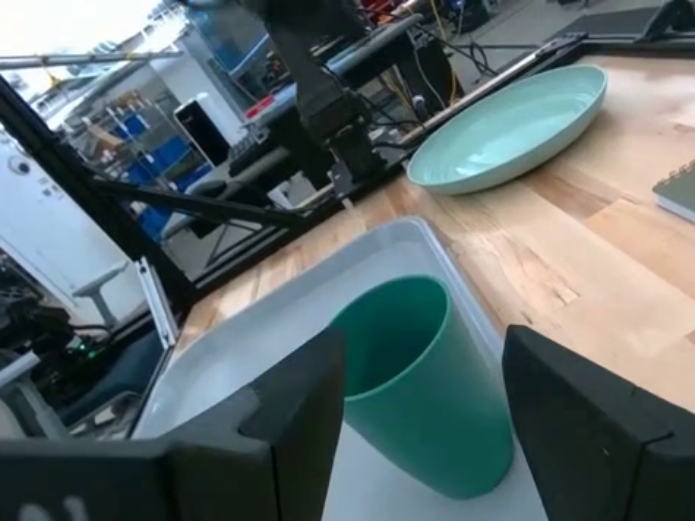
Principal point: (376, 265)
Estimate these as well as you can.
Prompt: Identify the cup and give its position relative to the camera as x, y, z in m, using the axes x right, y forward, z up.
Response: (0.020, 0.209, -0.065)

